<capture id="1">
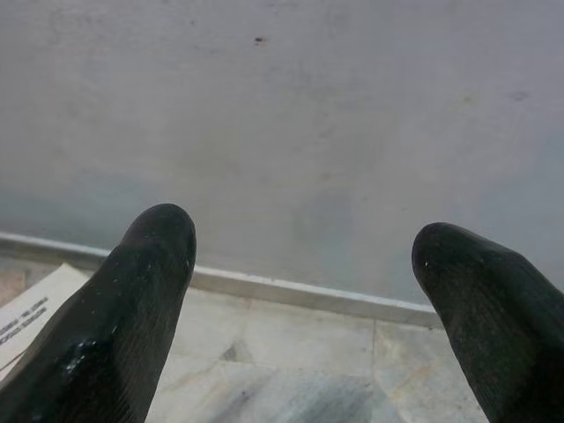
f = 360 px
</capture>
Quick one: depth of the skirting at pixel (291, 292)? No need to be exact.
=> 94 centimeters
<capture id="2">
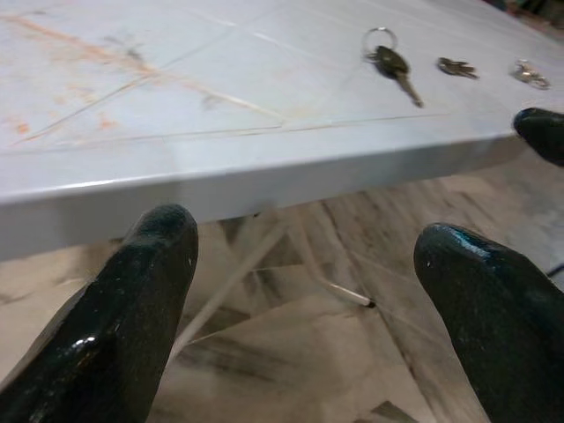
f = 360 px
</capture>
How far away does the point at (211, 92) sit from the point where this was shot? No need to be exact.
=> 26 centimeters
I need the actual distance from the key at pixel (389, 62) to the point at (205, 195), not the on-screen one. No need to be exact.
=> 23 centimeters
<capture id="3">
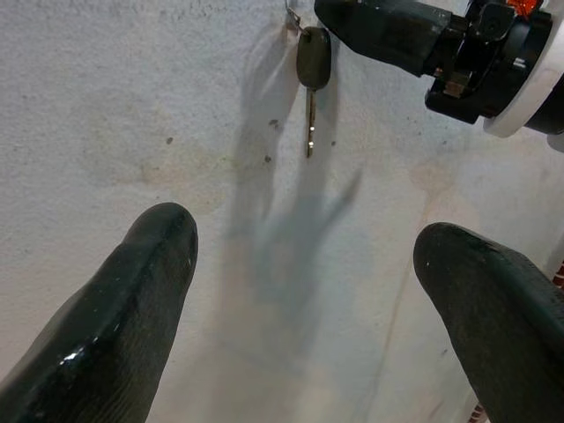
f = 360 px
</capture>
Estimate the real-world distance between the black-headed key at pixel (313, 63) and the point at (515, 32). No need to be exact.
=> 11 centimeters
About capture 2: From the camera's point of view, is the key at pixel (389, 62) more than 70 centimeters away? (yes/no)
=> no
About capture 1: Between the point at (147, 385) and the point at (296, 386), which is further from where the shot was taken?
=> the point at (296, 386)
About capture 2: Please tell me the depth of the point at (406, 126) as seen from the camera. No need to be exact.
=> 29 centimeters
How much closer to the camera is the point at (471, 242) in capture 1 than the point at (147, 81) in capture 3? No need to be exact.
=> 12 centimeters
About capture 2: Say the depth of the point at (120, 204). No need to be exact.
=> 19 centimeters
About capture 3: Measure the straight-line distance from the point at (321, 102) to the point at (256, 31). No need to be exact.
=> 7 centimeters
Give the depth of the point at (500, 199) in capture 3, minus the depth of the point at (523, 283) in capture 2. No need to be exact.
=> 34 centimeters
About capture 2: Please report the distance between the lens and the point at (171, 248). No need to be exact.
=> 8 centimeters
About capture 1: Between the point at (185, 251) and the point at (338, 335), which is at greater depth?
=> the point at (338, 335)
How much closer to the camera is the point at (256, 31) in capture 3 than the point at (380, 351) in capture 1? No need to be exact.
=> 75 centimeters
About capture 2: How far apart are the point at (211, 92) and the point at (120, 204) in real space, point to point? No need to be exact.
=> 11 centimeters
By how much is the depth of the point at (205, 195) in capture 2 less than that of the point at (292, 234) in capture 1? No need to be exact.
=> 59 centimeters
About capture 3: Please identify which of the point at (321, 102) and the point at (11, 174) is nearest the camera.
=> the point at (11, 174)
